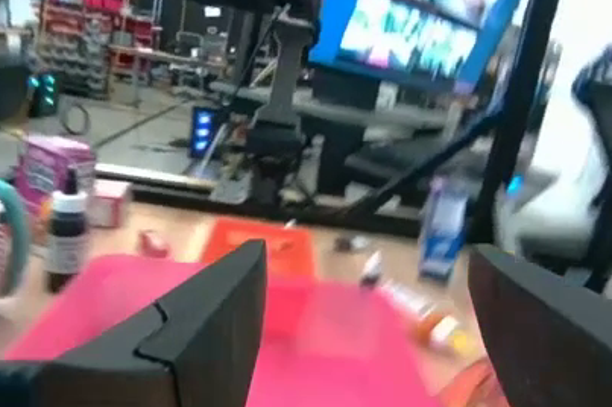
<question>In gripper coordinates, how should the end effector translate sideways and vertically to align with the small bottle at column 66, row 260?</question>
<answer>Left: 9.1 inches, down: 6.1 inches</answer>
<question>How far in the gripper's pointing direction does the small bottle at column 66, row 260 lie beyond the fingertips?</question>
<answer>Roughly 10.7 inches</answer>
